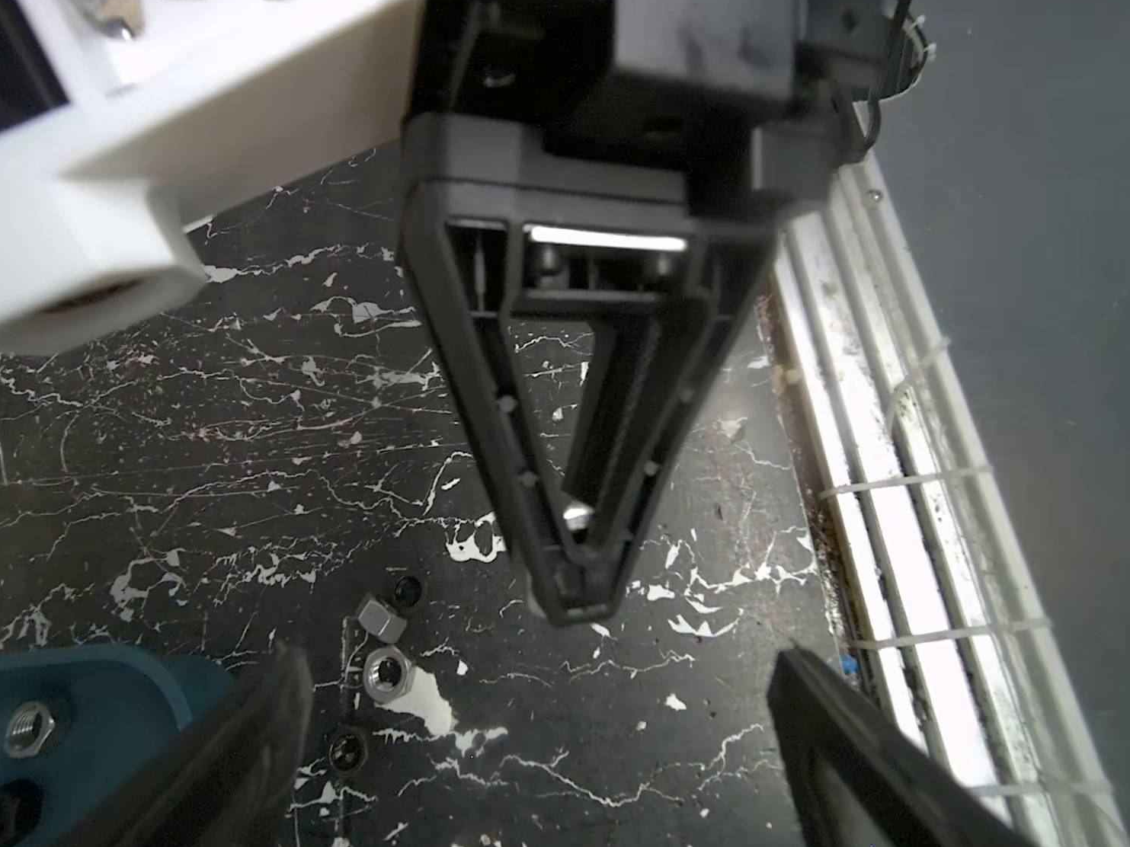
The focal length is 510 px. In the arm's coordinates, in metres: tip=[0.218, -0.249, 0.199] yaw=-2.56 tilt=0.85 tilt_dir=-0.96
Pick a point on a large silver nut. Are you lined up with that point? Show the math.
Large silver nut: pixel (378, 616)
Spot straight below the gripper: (558, 629)
Offset right in the picture: about -0.090 m
Offset up in the picture: about 0.007 m
Picture right, in the arm's axes = (cos(yaw), sin(yaw)) = (cos(-2.56), sin(-2.56)) = (-0.836, -0.549)
Picture up, in the arm's axes = (-sin(yaw), cos(yaw)) = (0.549, -0.836)
Move = offset right * picture right + offset up * picture up = -0.090 * (-0.836, -0.549) + 0.007 * (0.549, -0.836) = (0.079, 0.044) m
Target = tip + move = (0.218, -0.249) + (0.079, 0.044) = (0.297, -0.205) m
Distance to move = sqrt(0.079^2 + 0.044^2) = 0.090 m
Lined up (within 0.02 m)? 0.090 >= 0.02, so no
